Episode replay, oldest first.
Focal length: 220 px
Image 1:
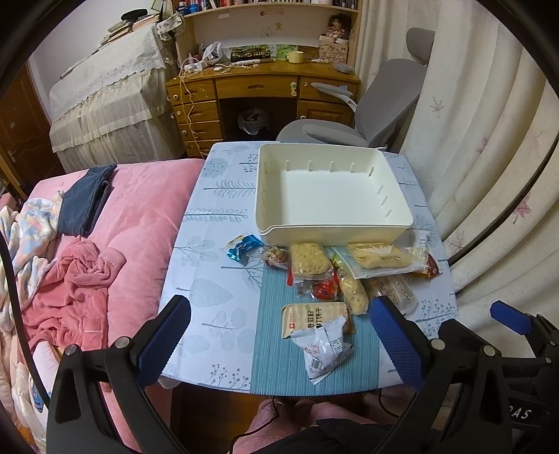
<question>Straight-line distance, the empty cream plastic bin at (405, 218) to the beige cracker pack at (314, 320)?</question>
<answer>11.0 inches</answer>
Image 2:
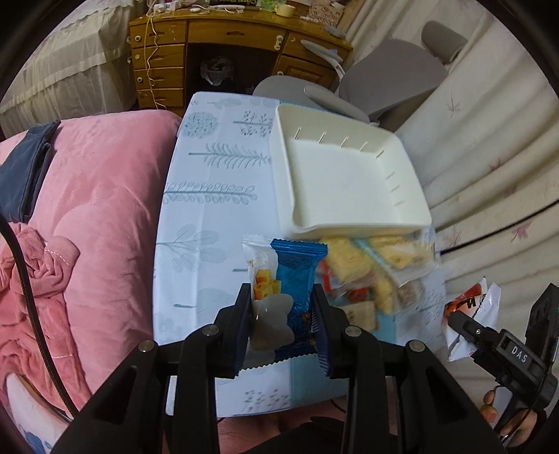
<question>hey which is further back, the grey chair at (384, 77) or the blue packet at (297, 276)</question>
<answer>the grey chair</answer>
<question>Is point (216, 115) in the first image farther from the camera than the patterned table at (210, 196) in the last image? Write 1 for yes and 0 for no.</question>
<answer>1</answer>
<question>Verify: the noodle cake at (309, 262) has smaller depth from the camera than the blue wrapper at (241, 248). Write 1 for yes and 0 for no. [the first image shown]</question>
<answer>1</answer>
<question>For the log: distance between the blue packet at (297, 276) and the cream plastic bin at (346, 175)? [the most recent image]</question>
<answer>15.8 inches</answer>
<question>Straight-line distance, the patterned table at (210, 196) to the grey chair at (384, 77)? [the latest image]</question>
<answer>31.6 inches</answer>
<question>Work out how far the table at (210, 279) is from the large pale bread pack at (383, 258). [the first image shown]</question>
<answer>12.8 inches</answer>
